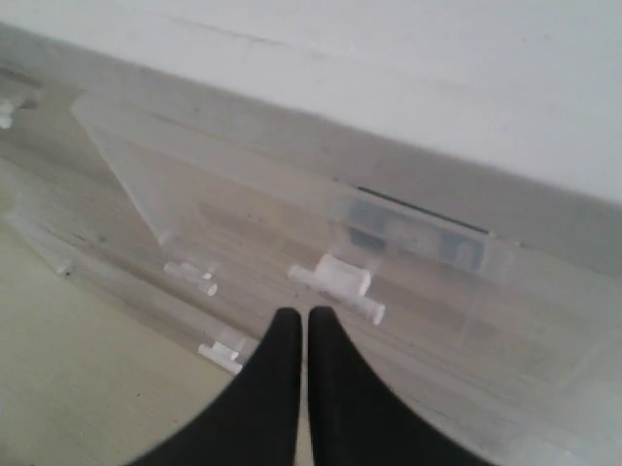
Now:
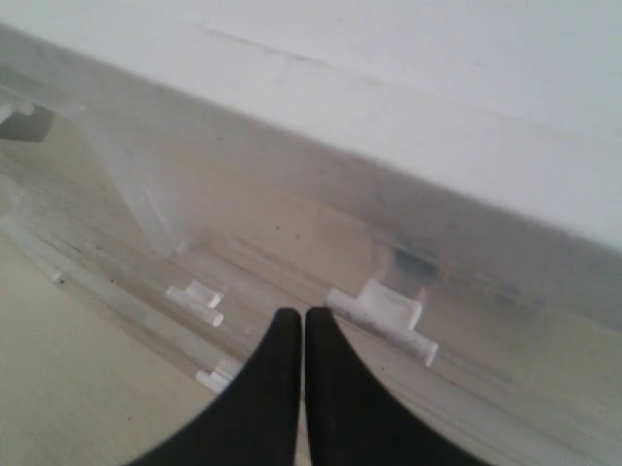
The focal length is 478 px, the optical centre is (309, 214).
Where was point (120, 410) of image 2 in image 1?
[129, 387]
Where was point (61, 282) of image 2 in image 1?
[67, 274]
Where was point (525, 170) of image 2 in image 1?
[433, 115]
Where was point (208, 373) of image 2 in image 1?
[209, 346]
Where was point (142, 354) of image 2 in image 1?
[147, 336]
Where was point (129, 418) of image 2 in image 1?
[138, 394]
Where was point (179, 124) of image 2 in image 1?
[162, 101]
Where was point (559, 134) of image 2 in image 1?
[463, 86]
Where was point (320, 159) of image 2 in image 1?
[277, 120]
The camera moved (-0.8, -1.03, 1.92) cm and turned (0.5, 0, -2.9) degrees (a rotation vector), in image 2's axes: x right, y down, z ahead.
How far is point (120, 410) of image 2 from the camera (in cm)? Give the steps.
Match in image 1: (129, 387)
Lens distortion: small
Corrected for the turn = (129, 387) rotated by (-0.5, 0, 2.9) degrees = (120, 382)
Disparity in y = 382 - 410 = -28 px
Pixels from centre = 382 - 214 = 168 px
Depth = (focal length × move down - pixels from centre × move ahead) / disparity = (478 × (-1.03) - 168 × 1.92) / (-28) = (-492.34 - 322.56) / (-28) = -814.9 / (-28) = 29.1 cm
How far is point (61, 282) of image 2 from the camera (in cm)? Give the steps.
Match in image 1: (67, 274)
Lens distortion: small
Corrected for the turn = (67, 274) rotated by (-0.5, 0, 2.9) degrees = (64, 266)
Disparity in y = 266 - 282 = -16 px
Pixels from centre = 266 - 214 = 52 px
Depth = (focal length × move down - pixels from centre × move ahead) / disparity = (478 × (-1.03) - 52 × 1.92) / (-16) = (-492.34 - 99.84) / (-16) = -592.18 / (-16) = 37.0 cm
